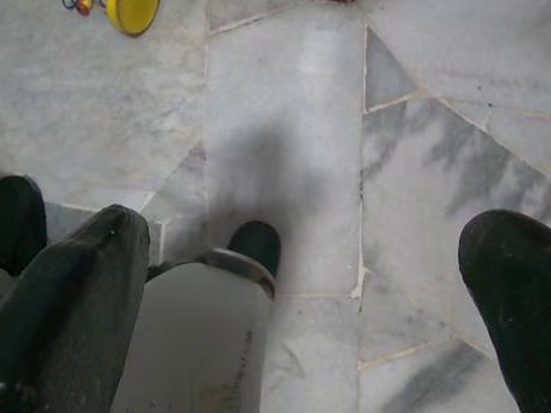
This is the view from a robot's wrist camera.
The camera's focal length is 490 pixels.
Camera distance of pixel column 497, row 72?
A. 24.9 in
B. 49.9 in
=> A.
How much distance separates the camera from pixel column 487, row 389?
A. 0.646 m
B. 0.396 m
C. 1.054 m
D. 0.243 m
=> A.
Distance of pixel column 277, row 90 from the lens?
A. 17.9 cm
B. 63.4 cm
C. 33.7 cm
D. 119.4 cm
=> B.
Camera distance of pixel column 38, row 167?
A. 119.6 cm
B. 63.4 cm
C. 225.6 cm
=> B.
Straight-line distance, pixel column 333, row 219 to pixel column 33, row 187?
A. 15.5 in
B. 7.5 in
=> A.
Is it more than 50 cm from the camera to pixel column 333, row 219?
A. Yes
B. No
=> A.
